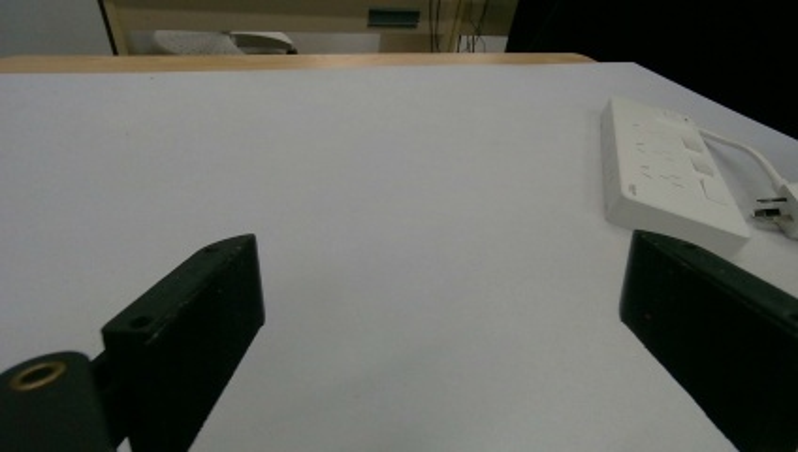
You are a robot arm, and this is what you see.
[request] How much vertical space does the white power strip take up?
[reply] Around 1.0 inches
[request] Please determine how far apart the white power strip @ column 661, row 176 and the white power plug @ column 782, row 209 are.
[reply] Around 4.4 inches
